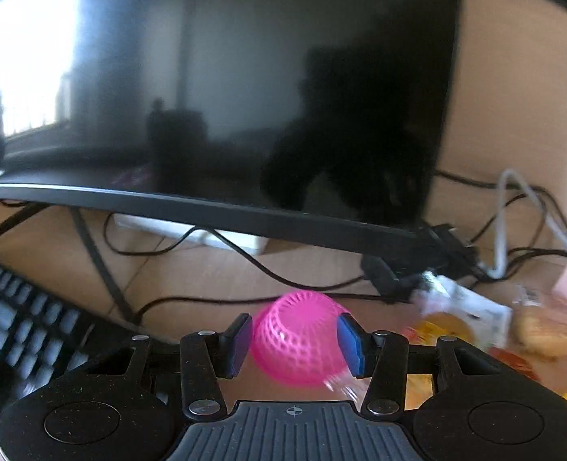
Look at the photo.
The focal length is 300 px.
Could you check which is nearer to the camera, the spot at [172, 349] or the spot at [126, 75]? Reply in plain English.

Checking the spot at [172, 349] against the spot at [126, 75], the one with less depth is the spot at [172, 349].

Guess how far the spot at [66, 66] is from the lens. [cm] Roughly is fine. Reply in plain English.

Along the camera's viewing axis, the spot at [66, 66] is 13cm out.

If I'm looking through this camera, how far away is the spot at [121, 238]? [cm] Roughly is fine. Reply in plain English.

The depth of the spot at [121, 238] is 28cm.

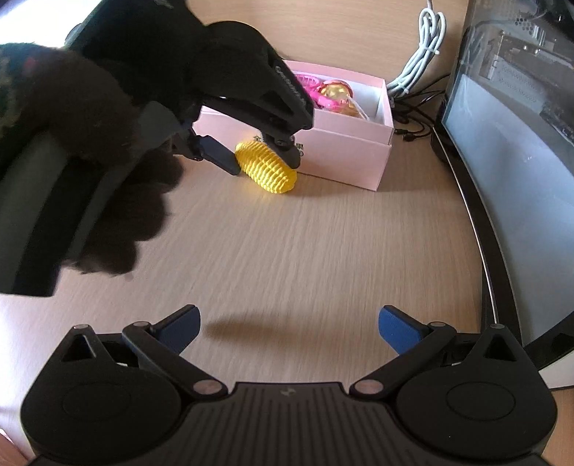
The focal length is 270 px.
Could you check which is nearer to the camera, the spot at [415, 272] or the spot at [347, 181]? Reply in plain English.

Checking the spot at [415, 272] against the spot at [347, 181], the one with less depth is the spot at [415, 272].

Guess how far the spot at [353, 326] is from the lens. [cm] Roughly is fine. Reply in plain English.

Along the camera's viewing axis, the spot at [353, 326] is 15cm out.

If I'm looking through this camera, how far away is the spot at [324, 34]? [cm] Roughly is fine. Reply in plain English.

The depth of the spot at [324, 34] is 34cm.

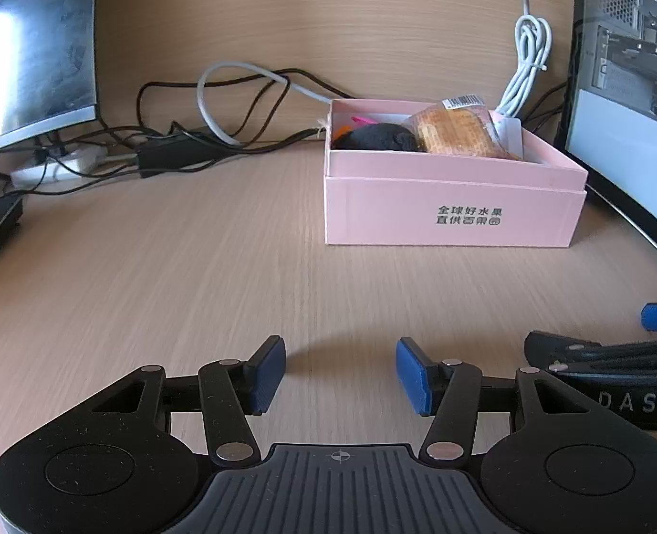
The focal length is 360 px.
Could you check which is nearer to the camera, the spot at [511, 164] or the spot at [302, 439]? Reply in plain English.

Checking the spot at [511, 164] against the spot at [302, 439], the one with less depth is the spot at [302, 439].

Guess how far the spot at [546, 7] is from the lens. [cm] Roughly is fine. Reply in plain English.

Along the camera's viewing axis, the spot at [546, 7] is 30cm out.

If I'm looking through this camera, how far away is the spot at [127, 71]? [cm] Roughly is fine. Reply in plain English.

The depth of the spot at [127, 71] is 37cm.

